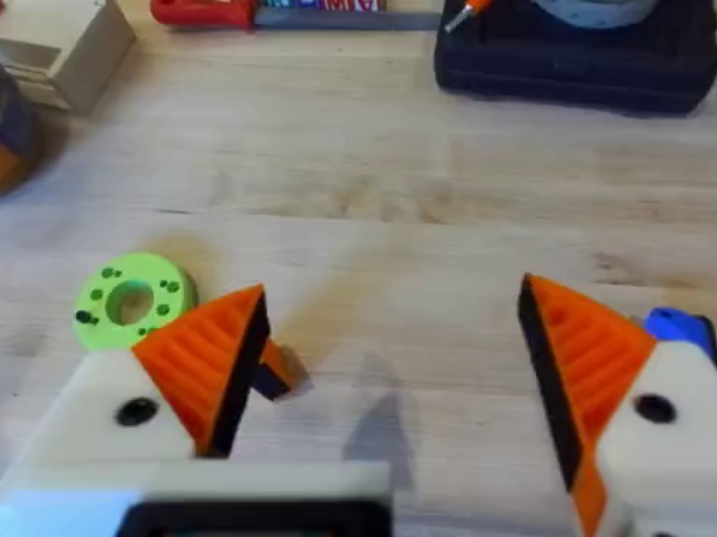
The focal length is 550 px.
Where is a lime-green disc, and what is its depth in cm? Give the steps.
Location: (141, 281)
Edge pixels: (76, 331), (179, 267)
Span in pixels = √((179 - 76)² + (331 - 267)²) = 121 px
Real span ≈ 8.9 cm
Depth = focal length × real span / span in pixels = 550 × 8.9 / 121 = 40.5 cm
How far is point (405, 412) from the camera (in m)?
0.393
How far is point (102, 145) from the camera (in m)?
0.515
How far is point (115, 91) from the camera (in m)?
0.544
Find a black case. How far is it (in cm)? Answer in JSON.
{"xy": [635, 69], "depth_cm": 44.1}
